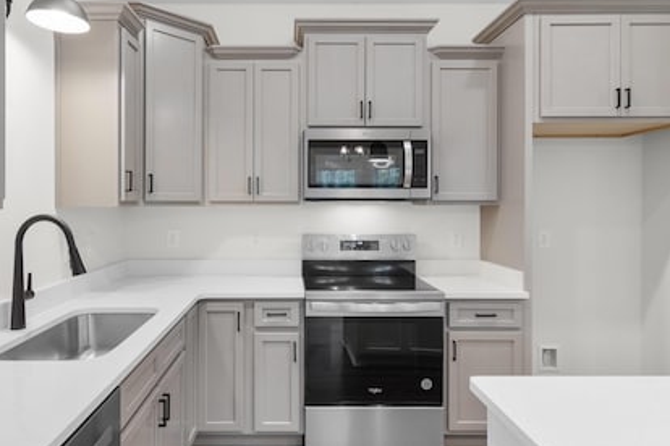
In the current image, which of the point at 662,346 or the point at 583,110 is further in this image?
the point at 662,346

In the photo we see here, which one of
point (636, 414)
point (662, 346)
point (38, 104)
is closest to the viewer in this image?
point (636, 414)

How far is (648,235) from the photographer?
3514mm

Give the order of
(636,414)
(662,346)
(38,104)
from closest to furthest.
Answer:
1. (636,414)
2. (38,104)
3. (662,346)

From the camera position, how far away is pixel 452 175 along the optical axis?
3207mm

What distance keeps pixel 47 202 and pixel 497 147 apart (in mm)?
2612

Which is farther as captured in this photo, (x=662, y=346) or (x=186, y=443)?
(x=662, y=346)

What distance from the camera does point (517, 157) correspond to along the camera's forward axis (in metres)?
3.01

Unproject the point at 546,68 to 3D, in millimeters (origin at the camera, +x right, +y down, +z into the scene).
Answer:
(1170, -871, 2880)

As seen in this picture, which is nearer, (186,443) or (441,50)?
(186,443)

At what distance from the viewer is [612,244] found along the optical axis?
357cm

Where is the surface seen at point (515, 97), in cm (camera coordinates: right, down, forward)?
(105, -74, 301)

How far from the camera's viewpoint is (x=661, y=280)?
11.2 ft

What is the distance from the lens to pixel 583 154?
3.54 metres

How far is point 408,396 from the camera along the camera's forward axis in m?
2.86

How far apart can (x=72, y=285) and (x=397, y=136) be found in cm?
202

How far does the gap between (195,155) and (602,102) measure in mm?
2365

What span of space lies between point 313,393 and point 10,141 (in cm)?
199

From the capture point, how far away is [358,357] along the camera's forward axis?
111 inches

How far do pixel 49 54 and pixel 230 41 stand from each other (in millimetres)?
1357

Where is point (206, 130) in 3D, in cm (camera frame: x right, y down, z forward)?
(-83, -60, 307)

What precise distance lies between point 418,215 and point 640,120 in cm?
136

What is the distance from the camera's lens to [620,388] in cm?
137
